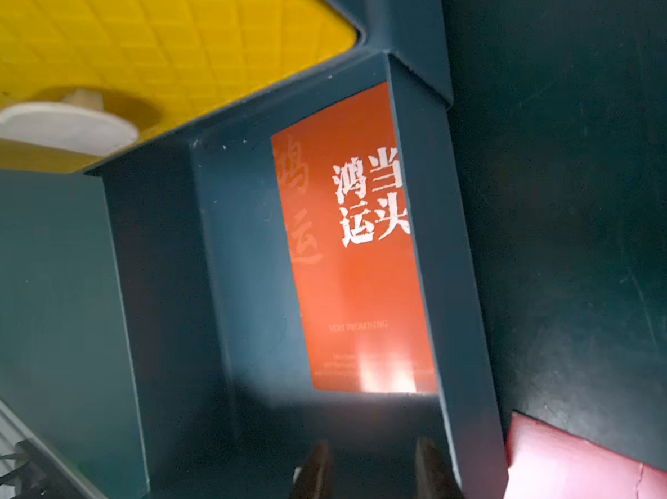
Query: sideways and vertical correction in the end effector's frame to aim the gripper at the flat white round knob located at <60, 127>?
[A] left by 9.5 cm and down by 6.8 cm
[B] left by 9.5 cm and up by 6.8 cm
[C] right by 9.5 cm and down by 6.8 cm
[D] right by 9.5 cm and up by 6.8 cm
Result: B
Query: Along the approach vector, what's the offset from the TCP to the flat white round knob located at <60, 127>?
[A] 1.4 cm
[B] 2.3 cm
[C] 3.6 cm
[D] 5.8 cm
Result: D
